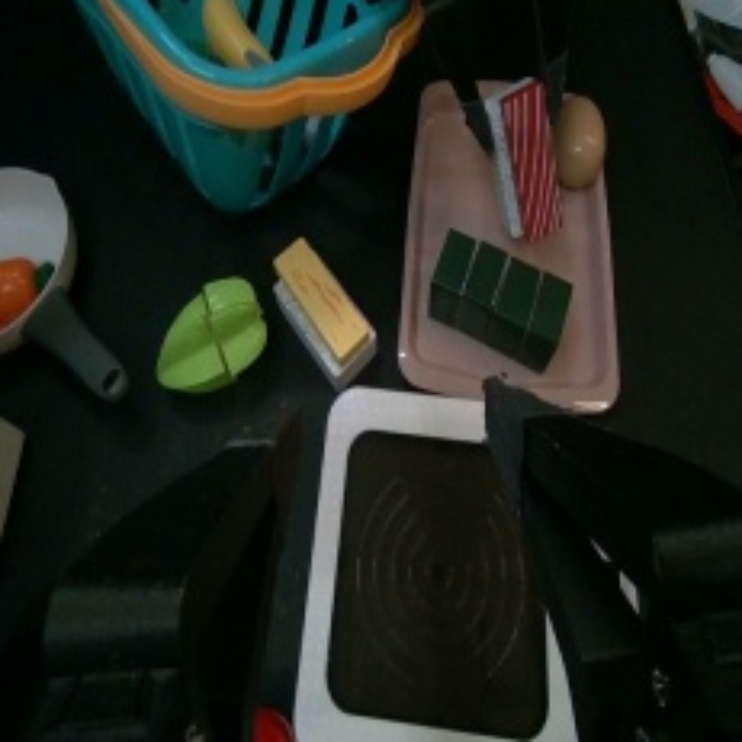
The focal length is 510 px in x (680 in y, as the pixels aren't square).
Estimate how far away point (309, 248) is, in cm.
33.6
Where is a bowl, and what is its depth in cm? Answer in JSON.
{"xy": [17, 245], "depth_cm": 36.8}
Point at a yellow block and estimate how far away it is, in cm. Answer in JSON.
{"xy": [326, 309], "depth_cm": 31.8}
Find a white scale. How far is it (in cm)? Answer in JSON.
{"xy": [448, 566], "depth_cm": 26.4}
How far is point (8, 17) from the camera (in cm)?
46.7
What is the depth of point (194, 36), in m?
0.44
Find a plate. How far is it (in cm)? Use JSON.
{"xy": [457, 194], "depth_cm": 38.6}
